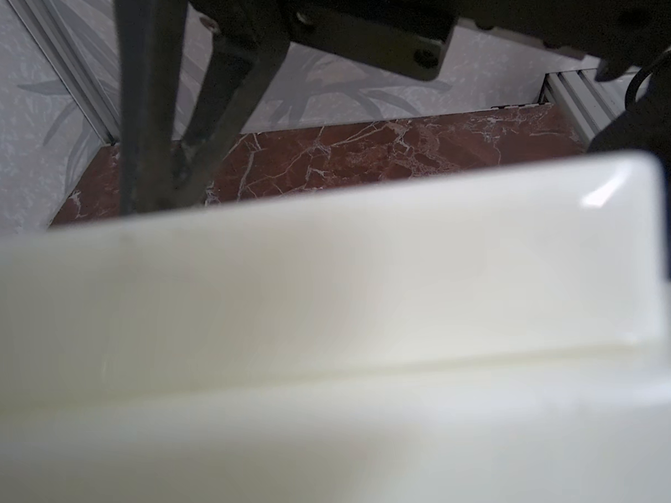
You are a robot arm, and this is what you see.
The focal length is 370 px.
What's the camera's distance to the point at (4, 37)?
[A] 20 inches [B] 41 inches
A
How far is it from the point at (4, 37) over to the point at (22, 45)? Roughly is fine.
1 inch
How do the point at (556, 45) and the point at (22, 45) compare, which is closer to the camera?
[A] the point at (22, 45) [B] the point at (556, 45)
B
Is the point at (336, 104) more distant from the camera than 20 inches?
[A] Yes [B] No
A
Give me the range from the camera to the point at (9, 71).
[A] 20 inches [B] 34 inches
A
